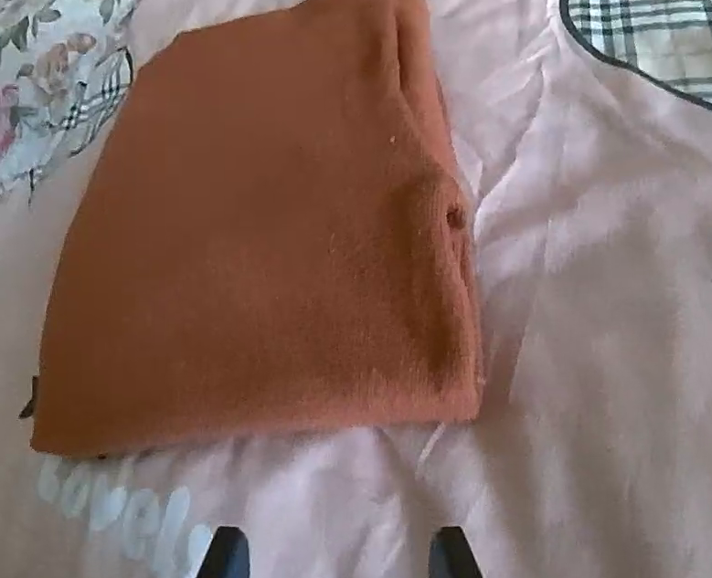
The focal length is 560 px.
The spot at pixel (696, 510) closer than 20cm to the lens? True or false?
true
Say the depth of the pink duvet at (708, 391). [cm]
about 14.5cm
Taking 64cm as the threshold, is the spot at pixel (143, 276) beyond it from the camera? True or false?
false
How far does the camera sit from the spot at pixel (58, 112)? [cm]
about 58.9cm
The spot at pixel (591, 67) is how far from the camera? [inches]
about 10.6in
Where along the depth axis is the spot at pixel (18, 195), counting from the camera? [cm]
about 55.0cm
